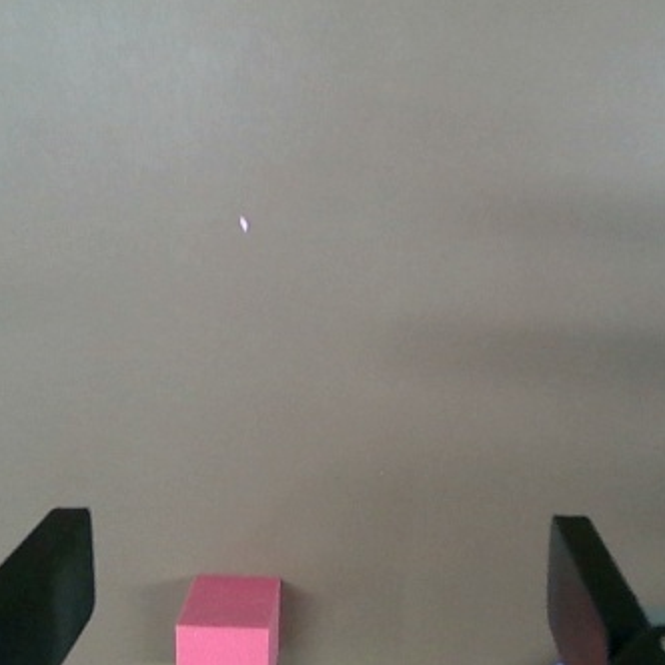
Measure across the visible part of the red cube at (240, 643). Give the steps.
True span: about 6.6 cm
Edge pixels: (174, 640), (276, 645)
Span in the image = sqrt((276 - 174)^2 + (645 - 640)^2) = 102 px
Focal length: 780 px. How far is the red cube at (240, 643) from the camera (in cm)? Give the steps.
Depth = focal length * true span / span in the image = 780 * 6.6 / 102 = 50.5 cm
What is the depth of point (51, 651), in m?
0.131
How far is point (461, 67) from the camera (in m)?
0.492
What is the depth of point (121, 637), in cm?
55.9
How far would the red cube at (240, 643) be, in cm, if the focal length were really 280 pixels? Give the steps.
Depth = focal length * true span / span in the image = 280 * 6.6 / 102 = 18.1 cm
